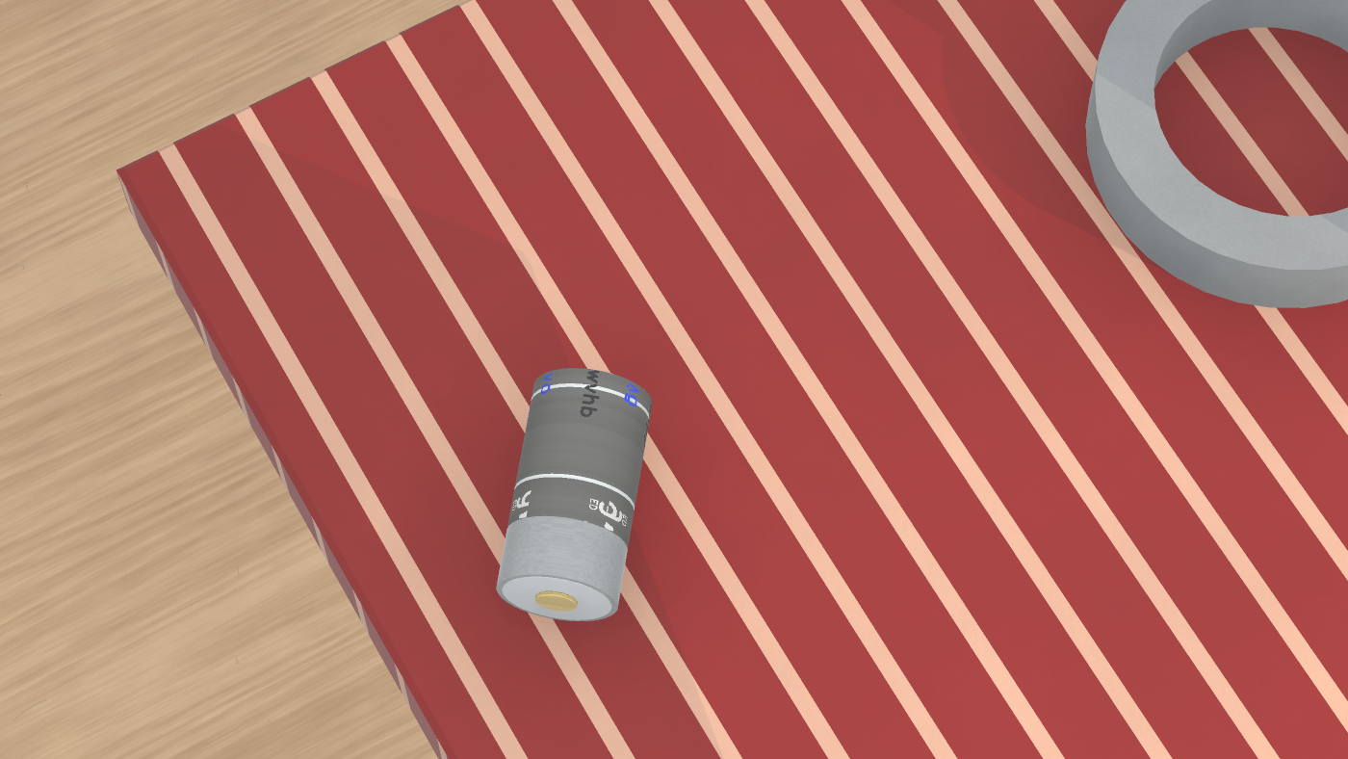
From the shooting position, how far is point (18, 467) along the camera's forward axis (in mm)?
1663

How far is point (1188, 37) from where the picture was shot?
940 mm

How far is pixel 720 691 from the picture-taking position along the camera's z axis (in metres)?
0.86

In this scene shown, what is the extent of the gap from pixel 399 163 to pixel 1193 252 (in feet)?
0.75

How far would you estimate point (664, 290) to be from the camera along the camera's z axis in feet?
3.01

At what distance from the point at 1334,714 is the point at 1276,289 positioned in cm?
12.2

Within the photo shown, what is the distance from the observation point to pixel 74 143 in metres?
1.74

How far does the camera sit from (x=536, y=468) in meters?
0.86

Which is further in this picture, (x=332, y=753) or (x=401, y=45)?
(x=332, y=753)

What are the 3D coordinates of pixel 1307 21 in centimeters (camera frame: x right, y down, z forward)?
(18.6, -10.5, 94.5)

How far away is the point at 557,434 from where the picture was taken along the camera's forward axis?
0.86 meters

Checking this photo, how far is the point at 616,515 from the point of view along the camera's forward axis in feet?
2.82

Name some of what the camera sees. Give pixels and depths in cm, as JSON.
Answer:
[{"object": "battery", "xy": [575, 495], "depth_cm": 85.4}]

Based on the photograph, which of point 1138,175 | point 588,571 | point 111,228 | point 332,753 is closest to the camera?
point 588,571

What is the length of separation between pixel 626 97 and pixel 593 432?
12.7cm

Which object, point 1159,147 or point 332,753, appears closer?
point 1159,147

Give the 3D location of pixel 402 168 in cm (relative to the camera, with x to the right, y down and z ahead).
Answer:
(-7.9, -6.1, 93.4)

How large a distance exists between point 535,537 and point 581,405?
0.04m
